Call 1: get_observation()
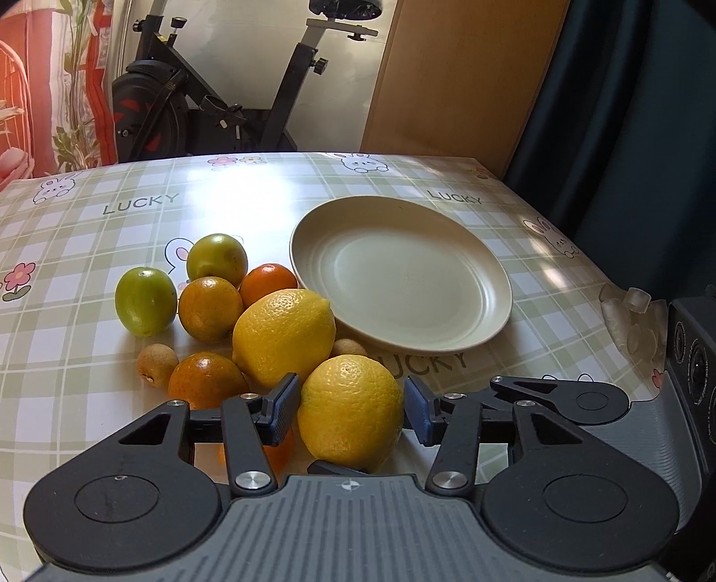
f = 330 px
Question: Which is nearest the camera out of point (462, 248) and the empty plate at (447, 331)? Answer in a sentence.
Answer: In this photo, of point (462, 248) and the empty plate at (447, 331), the one closer to the camera is the empty plate at (447, 331).

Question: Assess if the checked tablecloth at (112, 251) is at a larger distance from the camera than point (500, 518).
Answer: Yep

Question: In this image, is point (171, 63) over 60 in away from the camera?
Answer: Nope

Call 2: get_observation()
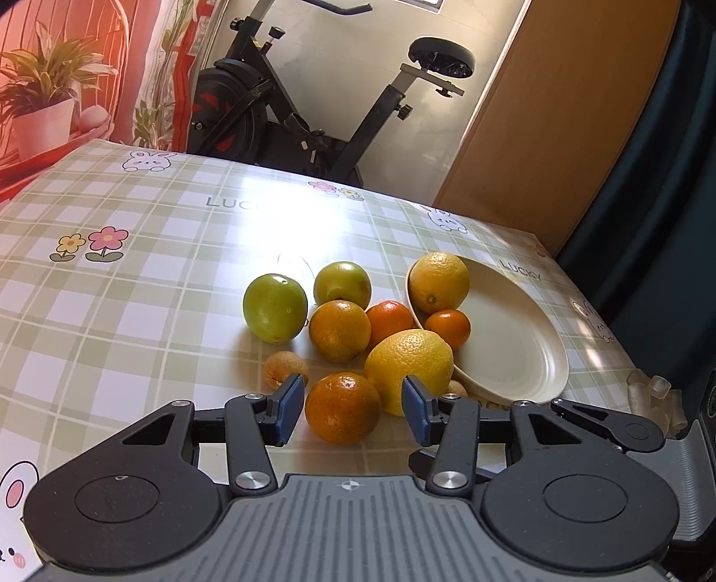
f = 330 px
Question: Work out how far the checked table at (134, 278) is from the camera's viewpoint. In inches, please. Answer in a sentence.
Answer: The checked table at (134, 278) is at a depth of 8.9 in.

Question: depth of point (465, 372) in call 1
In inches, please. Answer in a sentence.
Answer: The estimated depth of point (465, 372) in call 1 from the camera is 9.2 in.

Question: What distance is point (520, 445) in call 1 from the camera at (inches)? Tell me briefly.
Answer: Point (520, 445) in call 1 is at a depth of 2.8 in.

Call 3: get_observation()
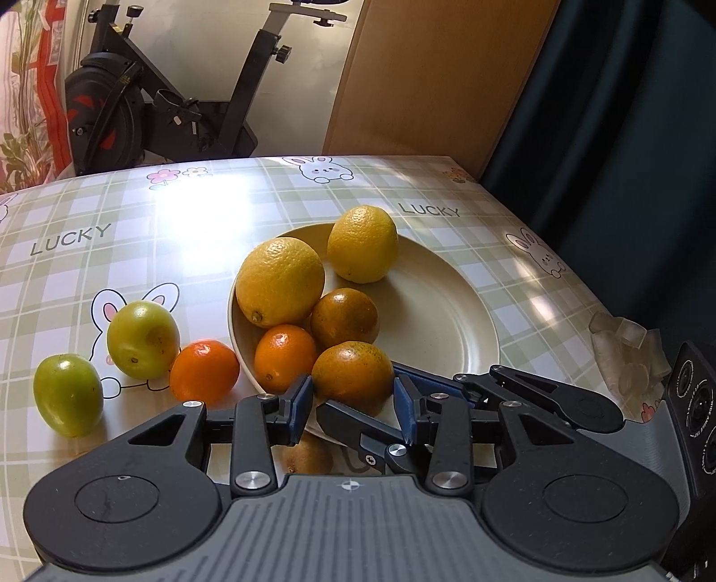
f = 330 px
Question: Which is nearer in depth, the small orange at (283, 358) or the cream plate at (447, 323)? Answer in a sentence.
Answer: Between the small orange at (283, 358) and the cream plate at (447, 323), the one more in the foreground is the small orange.

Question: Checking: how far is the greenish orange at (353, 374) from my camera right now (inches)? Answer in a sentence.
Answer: Measured from the camera, the greenish orange at (353, 374) is 5.6 in away.

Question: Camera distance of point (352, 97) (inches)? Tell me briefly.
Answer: Point (352, 97) has a depth from the camera of 19.8 in.

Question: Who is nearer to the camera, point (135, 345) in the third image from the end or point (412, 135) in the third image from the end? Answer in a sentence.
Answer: Between point (135, 345) in the third image from the end and point (412, 135) in the third image from the end, the lens is nearest to point (135, 345) in the third image from the end.

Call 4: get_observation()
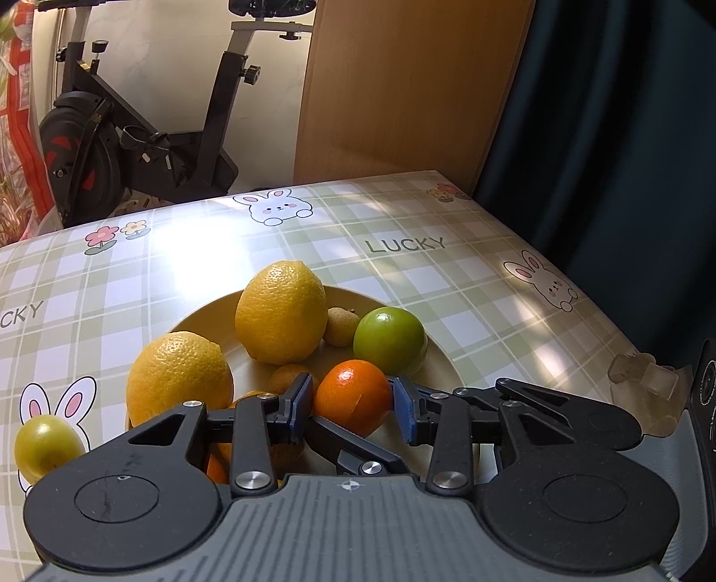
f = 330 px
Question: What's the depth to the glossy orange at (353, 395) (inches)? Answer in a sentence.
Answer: Judging by eye, the glossy orange at (353, 395) is 5.3 in from the camera.

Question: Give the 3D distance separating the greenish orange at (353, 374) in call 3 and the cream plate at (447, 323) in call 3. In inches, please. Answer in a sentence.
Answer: The Euclidean distance from the greenish orange at (353, 374) in call 3 to the cream plate at (447, 323) in call 3 measures 5.6 in.

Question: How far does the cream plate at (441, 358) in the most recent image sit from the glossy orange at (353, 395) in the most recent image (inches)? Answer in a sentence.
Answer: The estimated distance from the cream plate at (441, 358) in the most recent image to the glossy orange at (353, 395) in the most recent image is 3.4 in.

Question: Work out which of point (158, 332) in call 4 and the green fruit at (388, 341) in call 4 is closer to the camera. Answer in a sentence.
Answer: Of point (158, 332) in call 4 and the green fruit at (388, 341) in call 4, the one in front from the camera's view is the green fruit at (388, 341) in call 4.

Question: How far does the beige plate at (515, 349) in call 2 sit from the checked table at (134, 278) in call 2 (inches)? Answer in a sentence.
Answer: Between the checked table at (134, 278) in call 2 and the beige plate at (515, 349) in call 2, the distance is 14.0 in.

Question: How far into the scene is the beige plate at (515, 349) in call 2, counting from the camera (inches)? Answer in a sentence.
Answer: The z-distance from the camera to the beige plate at (515, 349) in call 2 is 12.2 in.

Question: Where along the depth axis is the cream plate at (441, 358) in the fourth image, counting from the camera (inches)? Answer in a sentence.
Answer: The scene depth at the cream plate at (441, 358) in the fourth image is 8.0 in.

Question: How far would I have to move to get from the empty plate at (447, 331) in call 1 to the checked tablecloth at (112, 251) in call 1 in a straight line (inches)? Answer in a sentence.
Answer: The empty plate at (447, 331) in call 1 and the checked tablecloth at (112, 251) in call 1 are 11.8 in apart.

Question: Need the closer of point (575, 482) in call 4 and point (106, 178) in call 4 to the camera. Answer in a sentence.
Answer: Between point (575, 482) in call 4 and point (106, 178) in call 4, the one closer to the camera is point (575, 482) in call 4.

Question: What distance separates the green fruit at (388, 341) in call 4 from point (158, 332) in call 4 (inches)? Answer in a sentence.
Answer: As the crow flies, the green fruit at (388, 341) in call 4 to point (158, 332) in call 4 is 6.3 in.

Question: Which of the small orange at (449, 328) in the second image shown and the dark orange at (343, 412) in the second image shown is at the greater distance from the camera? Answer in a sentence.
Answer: Comparing the small orange at (449, 328) in the second image shown with the dark orange at (343, 412) in the second image shown, the object at greater depth is the small orange.

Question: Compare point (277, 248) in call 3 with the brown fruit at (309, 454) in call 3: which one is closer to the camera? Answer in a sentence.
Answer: Of point (277, 248) in call 3 and the brown fruit at (309, 454) in call 3, nearest the camera position is the brown fruit at (309, 454) in call 3.

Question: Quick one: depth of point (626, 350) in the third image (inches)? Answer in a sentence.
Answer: Seen from the camera, point (626, 350) in the third image lies at a depth of 10.4 in.

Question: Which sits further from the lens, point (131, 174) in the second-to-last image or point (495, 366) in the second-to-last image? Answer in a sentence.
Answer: Of the two, point (495, 366) in the second-to-last image and point (131, 174) in the second-to-last image, the farther is point (131, 174) in the second-to-last image.

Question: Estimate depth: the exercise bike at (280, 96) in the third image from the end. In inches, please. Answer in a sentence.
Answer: The exercise bike at (280, 96) in the third image from the end sits 36.6 in from the camera.

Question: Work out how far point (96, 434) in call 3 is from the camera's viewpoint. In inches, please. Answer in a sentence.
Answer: Looking through the camera, point (96, 434) in call 3 is about 5.6 in away.

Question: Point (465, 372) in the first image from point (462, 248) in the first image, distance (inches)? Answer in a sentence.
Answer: The segment joining point (465, 372) in the first image and point (462, 248) in the first image has a length of 5.5 in.

